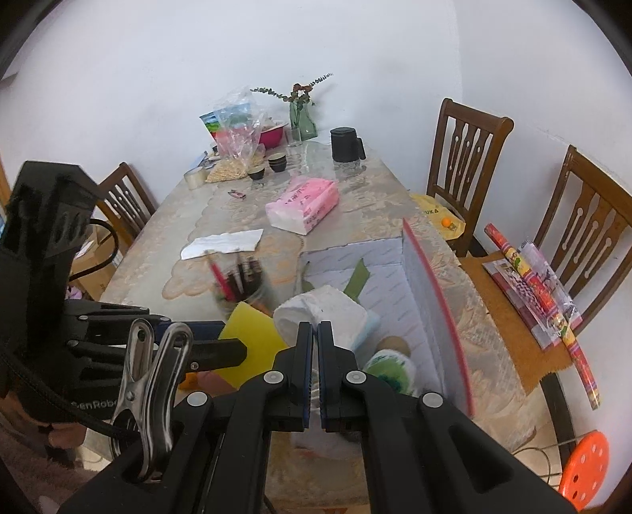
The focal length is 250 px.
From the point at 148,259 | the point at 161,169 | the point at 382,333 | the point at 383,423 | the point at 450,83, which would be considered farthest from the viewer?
the point at 161,169

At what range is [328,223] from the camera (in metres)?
0.512

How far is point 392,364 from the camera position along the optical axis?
18.4 cm

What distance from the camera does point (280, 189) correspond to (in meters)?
0.678

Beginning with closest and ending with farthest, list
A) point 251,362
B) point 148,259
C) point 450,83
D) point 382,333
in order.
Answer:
point 251,362 < point 382,333 < point 148,259 < point 450,83

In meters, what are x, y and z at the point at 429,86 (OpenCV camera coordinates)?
(0.614, -0.938, 0.993)

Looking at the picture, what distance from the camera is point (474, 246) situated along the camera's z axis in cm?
126.3

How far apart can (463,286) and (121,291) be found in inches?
28.57

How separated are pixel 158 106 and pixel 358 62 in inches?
42.78

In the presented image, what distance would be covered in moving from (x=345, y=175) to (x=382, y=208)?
0.217m

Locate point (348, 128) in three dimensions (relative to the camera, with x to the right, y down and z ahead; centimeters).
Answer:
(10.7, -42.4, 73.0)

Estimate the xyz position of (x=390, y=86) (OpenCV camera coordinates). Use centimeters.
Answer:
(38.2, -89.4, 101.2)

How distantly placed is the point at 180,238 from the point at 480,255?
4.812 feet

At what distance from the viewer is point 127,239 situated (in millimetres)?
1021

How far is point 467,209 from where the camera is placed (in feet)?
2.893

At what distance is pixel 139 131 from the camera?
3.371 feet

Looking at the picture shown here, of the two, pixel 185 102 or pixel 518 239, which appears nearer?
pixel 518 239

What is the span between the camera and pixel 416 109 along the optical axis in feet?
3.582

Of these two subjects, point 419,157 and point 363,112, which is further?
point 419,157

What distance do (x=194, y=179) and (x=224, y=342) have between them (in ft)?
2.871

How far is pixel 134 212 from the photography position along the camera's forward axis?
3.749ft

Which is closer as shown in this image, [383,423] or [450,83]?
[383,423]

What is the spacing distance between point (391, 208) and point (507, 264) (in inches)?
20.80
